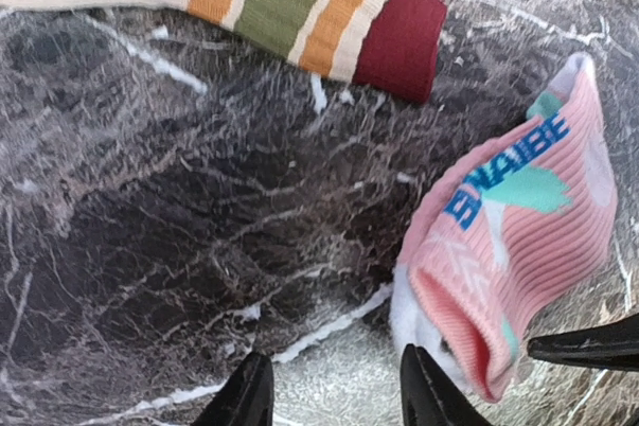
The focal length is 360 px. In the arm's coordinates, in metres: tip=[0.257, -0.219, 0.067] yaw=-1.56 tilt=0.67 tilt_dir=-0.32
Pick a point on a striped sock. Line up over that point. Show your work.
Striped sock: at (334, 1)
Going straight down, the gripper lands at: (299, 321)
Gap right in the picture ≈ 0.012 m
Gap up in the picture ≈ 0.146 m
Picture right, in the arm's axes = (cos(yaw), sin(yaw)) = (cos(-1.56), sin(-1.56)) = (0.011, -1.000)
Picture up, in the arm's axes = (-sin(yaw), cos(yaw)) = (1.000, 0.011)
Move = gap right · picture right + gap up · picture up = 0.012 · (0.011, -1.000) + 0.146 · (1.000, 0.011) = (0.146, -0.010) m
New position = tip + move = (0.257, -0.219) + (0.146, -0.010) = (0.403, -0.229) m
Distance to move = √(0.146² + (-0.010)²) = 0.146 m
Lined up before moving (within 0.02 m)? 0.146 ≥ 0.02, so no
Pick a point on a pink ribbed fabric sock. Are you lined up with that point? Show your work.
Pink ribbed fabric sock: at (511, 229)
Going straight down, the gripper lands at: (299, 321)
Gap right in the picture ≈ 0.097 m
Gap up in the picture ≈ 0.038 m
Picture right, in the arm's axes = (cos(yaw), sin(yaw)) = (cos(-1.56), sin(-1.56)) = (0.011, -1.000)
Picture up, in the arm's axes = (-sin(yaw), cos(yaw)) = (1.000, 0.011)
Move = gap right · picture right + gap up · picture up = 0.097 · (0.011, -1.000) + 0.038 · (1.000, 0.011) = (0.039, -0.097) m
New position = tip + move = (0.257, -0.219) + (0.039, -0.097) = (0.296, -0.316) m
Distance to move = √(0.039² + (-0.097)²) = 0.105 m
Lined up (within 0.02 m)? 0.105 ≥ 0.02, so no
